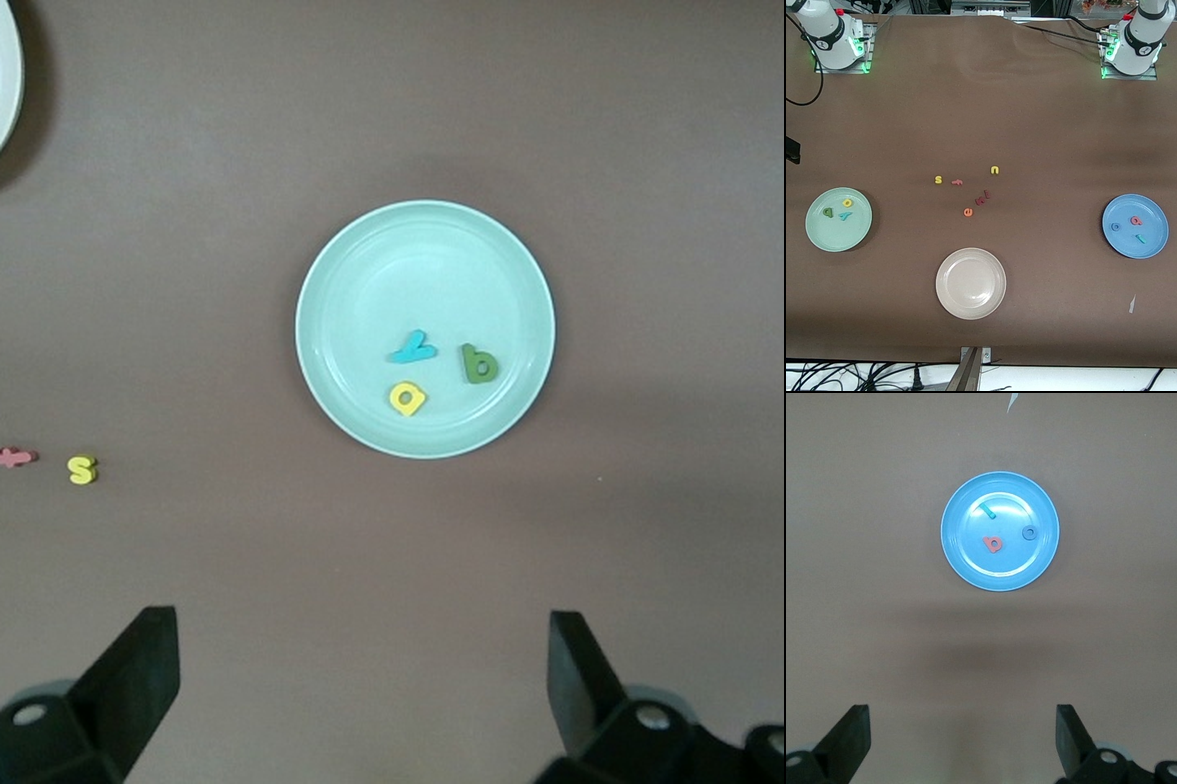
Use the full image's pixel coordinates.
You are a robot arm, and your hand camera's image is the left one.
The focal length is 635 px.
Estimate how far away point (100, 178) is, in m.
0.493
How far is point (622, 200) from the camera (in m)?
0.484
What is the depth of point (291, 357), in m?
0.519
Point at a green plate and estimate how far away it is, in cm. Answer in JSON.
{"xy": [423, 260], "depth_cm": 49.3}
